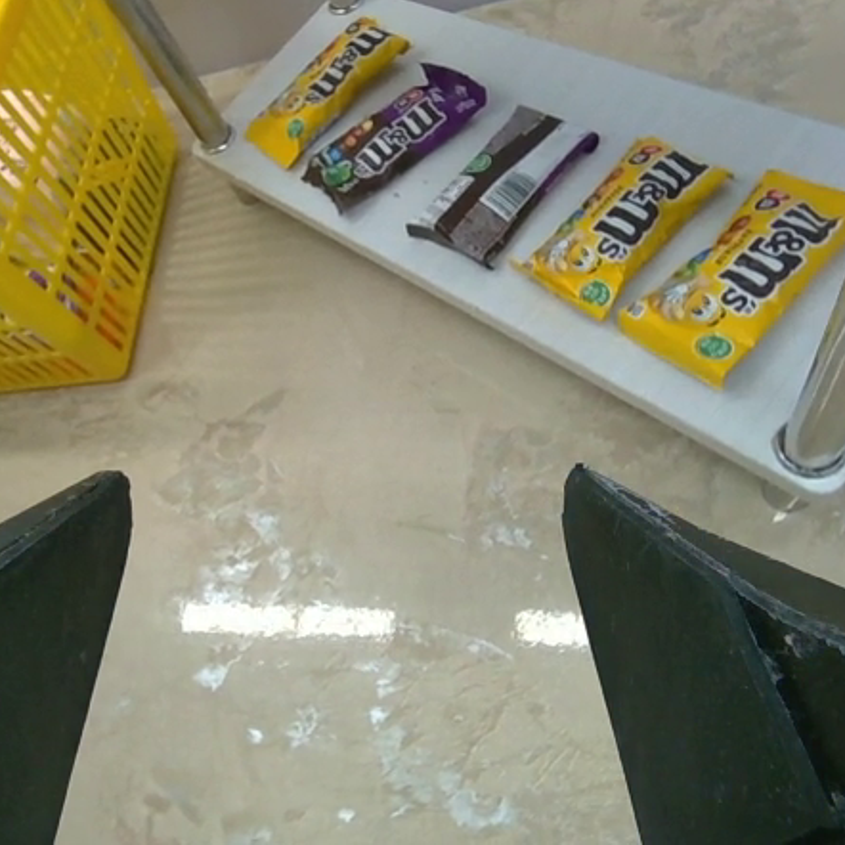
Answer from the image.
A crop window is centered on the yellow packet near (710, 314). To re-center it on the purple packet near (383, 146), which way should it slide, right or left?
Left.
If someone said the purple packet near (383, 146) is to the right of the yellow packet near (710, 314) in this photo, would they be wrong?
Yes.
